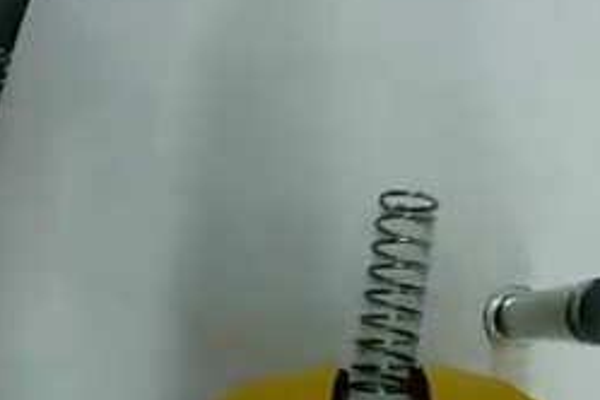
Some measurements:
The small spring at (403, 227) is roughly 1.6 cm across.
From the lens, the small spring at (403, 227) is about 13.5 cm away.
